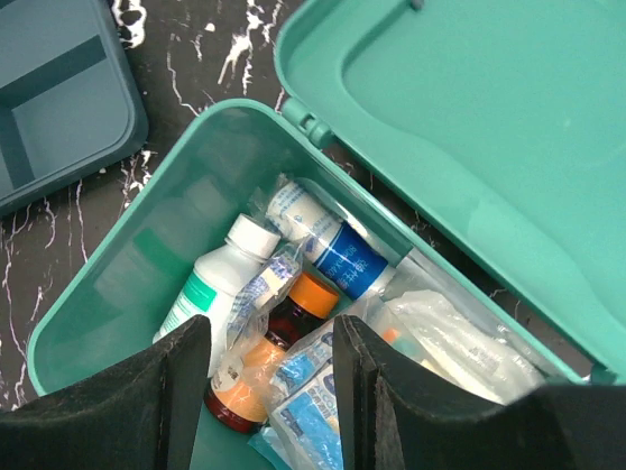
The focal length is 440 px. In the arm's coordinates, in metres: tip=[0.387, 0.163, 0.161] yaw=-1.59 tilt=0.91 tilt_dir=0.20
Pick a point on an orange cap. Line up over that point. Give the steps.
Orange cap: pixel (312, 294)
Where the gripper would land: (323, 303)
Offset right in the picture ≈ -0.006 m
Offset up in the picture ≈ 0.006 m
Picture right, in the arm's axes = (cos(yaw), sin(yaw)) = (cos(-1.59), sin(-1.59)) = (-0.019, -1.000)
Picture up, in the arm's axes = (-sin(yaw), cos(yaw)) = (1.000, -0.019)
Move = offset right × picture right + offset up × picture up = -0.006 × (-0.019, -1.000) + 0.006 × (1.000, -0.019) = (0.006, 0.006) m
New position = tip + move = (0.387, 0.163) + (0.006, 0.006) = (0.393, 0.169) m
Length of the move = √(0.006² + 0.006²) = 0.008 m
Lined up before the move (within 0.02 m)? 0.008 < 0.02, so yes
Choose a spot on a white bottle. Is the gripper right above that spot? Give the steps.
White bottle: pixel (334, 249)
Where the gripper would land: (323, 303)
Offset right in the picture ≈ 0.006 m
Offset up in the picture ≈ 0.031 m
Picture right, in the arm's axes = (cos(yaw), sin(yaw)) = (cos(-1.59), sin(-1.59)) = (-0.019, -1.000)
Picture up, in the arm's axes = (-sin(yaw), cos(yaw)) = (1.000, -0.019)
Move = offset right × picture right + offset up × picture up = 0.006 × (-0.019, -1.000) + 0.031 × (1.000, -0.019) = (0.031, -0.007) m
New position = tip + move = (0.387, 0.163) + (0.031, -0.007) = (0.418, 0.156) m
Length of the move = √(0.031² + (-0.007)²) = 0.032 m
Lined up (within 0.02 m)? 0.032 ≥ 0.02, so no
